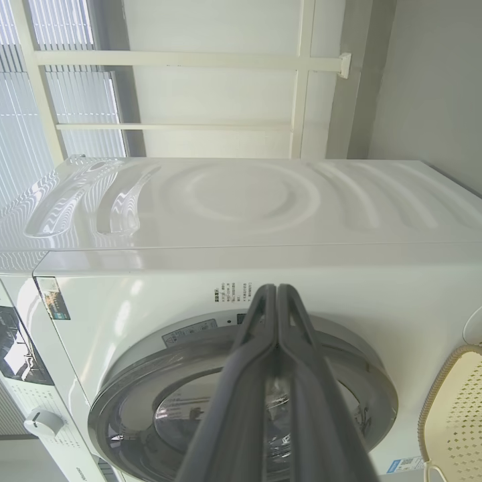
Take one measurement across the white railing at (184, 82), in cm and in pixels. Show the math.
Physical size ≈ 88.6 cm
Opposite edges: (30, 82), (307, 82)
Size in the image = 307 − 30 = 277 px
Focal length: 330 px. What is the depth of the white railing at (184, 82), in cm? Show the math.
Depth = focal length × physical size / size in the image = 330 × 88.6 / 277 = 105.6 cm
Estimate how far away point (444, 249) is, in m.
0.46
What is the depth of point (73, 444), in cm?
58.0
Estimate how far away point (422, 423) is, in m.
0.58
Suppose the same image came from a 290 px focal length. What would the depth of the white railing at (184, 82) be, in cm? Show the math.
Depth = focal length × physical size / size in the image = 290 × 88.6 / 277 = 92.8 cm
